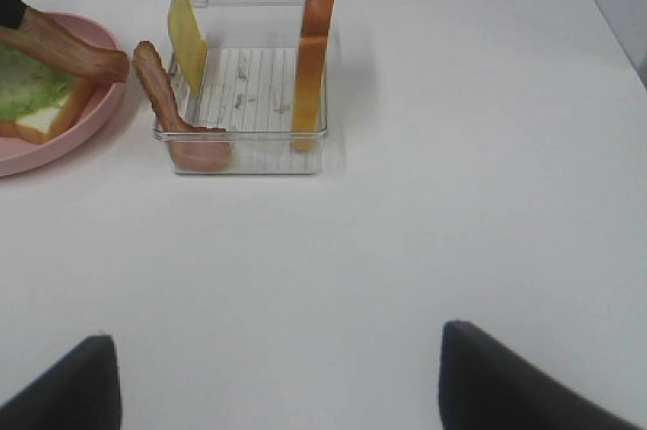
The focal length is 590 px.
Q1. Is the bread at pixel (49, 120) left or right of the gripper, and by how much?
A1. Best guess: 6.8 inches left.

Q2. What's the remaining forward stroke to the bread at pixel (49, 120)?
A2. 15.1 inches ahead.

